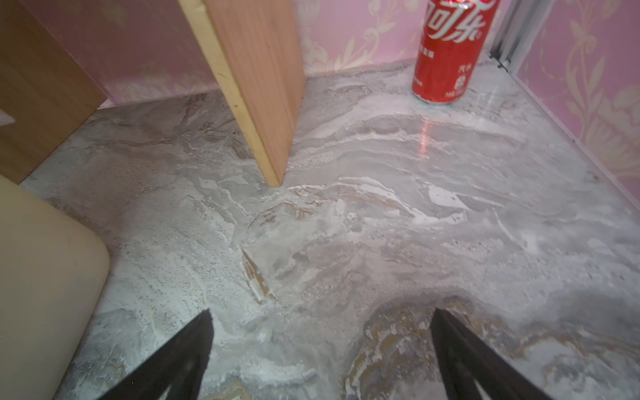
Not the pixel distance, the real one: how far is the spot at column 450, row 218 from the red cola can near column 450, row 52?
A: 0.12 m B: 0.17 m C: 0.08 m
-> B
From where this photo was taken, how far away is the red cola can near column 450, row 52?
A: 0.12 m B: 0.24 m
-> B
What is the distance between the camera and the spot at column 150, row 379?
A: 0.03 m B: 0.06 m C: 0.02 m
-> B
which is deeper the spot at column 577, row 164 or the spot at column 404, row 59
A: the spot at column 577, row 164 B: the spot at column 404, row 59
-> B
the spot at column 541, row 349 vs the spot at column 97, row 305, which is further away
A: the spot at column 541, row 349 B: the spot at column 97, row 305
-> B
